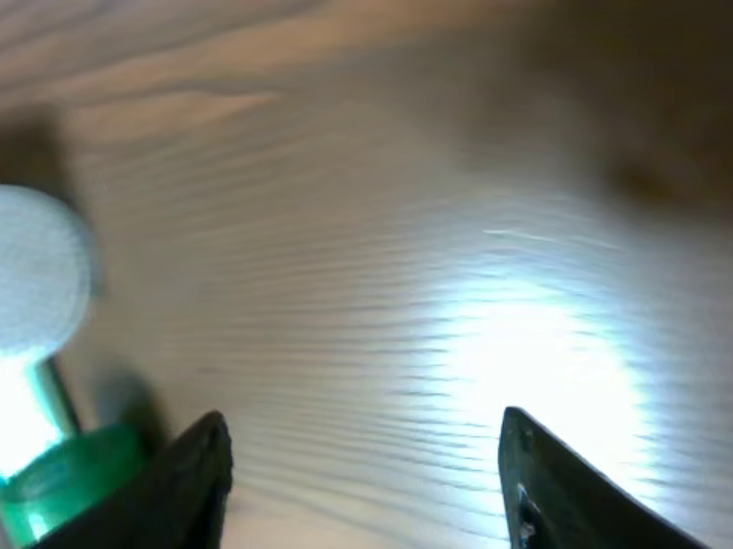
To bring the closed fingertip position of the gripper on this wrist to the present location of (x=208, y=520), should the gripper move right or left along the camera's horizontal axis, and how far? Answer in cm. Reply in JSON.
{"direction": "left", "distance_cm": 2.4}

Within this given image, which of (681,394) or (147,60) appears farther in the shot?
(147,60)

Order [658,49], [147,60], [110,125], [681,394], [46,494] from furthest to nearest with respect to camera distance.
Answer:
[46,494], [110,125], [147,60], [681,394], [658,49]

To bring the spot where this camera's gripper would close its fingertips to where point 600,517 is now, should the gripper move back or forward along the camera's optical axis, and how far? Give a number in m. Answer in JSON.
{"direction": "back", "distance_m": 0.036}

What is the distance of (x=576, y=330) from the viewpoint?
14.2 centimetres

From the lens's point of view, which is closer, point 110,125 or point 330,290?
point 330,290

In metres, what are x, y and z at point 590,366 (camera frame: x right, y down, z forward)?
(0.064, 0.026, 0.143)

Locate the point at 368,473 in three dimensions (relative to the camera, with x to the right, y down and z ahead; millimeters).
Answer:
(1, 79, 198)

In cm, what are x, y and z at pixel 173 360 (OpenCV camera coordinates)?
(-9.3, 4.2, 23.7)

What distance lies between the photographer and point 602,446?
0.148m

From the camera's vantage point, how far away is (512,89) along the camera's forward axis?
0.130 meters

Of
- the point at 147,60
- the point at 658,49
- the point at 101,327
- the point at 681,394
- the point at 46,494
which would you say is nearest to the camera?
the point at 658,49

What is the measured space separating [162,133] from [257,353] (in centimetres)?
9.7

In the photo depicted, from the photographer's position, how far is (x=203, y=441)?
0.079m

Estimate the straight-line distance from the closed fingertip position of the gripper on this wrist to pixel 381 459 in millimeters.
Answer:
105

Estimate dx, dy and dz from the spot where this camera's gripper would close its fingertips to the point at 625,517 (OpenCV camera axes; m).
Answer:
(0.032, -0.006, -0.038)

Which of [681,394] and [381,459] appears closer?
[681,394]

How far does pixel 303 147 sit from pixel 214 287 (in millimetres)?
76

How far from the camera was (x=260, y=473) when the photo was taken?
23.2 cm

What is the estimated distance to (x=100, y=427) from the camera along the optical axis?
0.959 ft

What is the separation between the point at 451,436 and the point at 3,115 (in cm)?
26.1

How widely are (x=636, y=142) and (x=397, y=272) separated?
0.250ft

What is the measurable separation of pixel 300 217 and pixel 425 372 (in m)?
0.069

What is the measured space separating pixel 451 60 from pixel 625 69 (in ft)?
0.142

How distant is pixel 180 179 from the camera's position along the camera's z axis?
7.75 inches

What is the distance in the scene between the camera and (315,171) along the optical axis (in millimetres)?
166

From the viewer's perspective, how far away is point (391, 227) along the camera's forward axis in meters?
0.159
